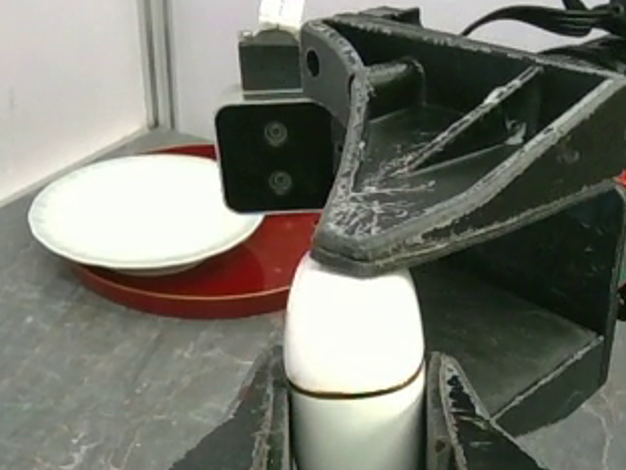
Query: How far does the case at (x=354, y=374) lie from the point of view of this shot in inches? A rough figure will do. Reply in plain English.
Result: It's 5 in away.
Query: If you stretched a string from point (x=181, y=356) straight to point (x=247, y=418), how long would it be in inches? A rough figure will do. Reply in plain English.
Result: Somewhere around 21 in.
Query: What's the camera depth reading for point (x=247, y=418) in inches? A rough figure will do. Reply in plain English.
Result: Point (x=247, y=418) sits about 4 in away.
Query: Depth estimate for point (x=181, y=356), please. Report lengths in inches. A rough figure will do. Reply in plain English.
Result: I'd estimate 24 in.
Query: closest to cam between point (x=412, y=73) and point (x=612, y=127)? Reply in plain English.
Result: Point (x=612, y=127) is closer to the camera.
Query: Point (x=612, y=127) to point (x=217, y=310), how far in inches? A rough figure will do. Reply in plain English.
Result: Looks like 20 in.
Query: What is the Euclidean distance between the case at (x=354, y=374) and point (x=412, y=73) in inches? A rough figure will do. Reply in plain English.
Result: Approximately 4 in.
